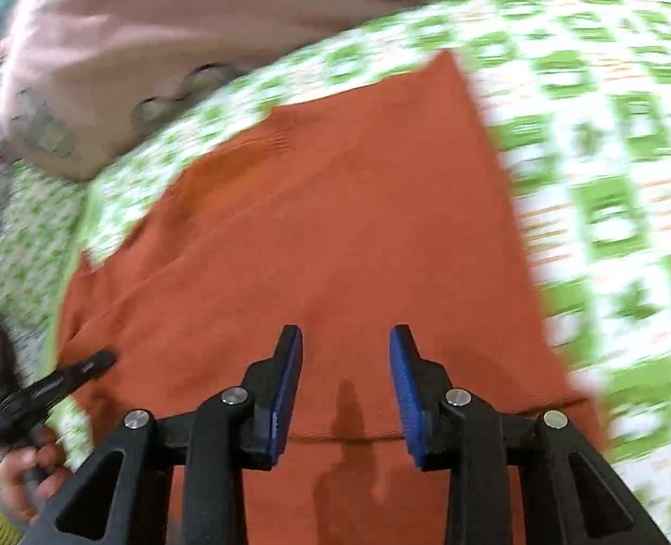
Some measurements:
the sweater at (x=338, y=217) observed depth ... 19.4 cm
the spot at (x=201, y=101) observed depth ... 33.3 cm
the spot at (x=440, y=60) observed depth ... 18.7 cm
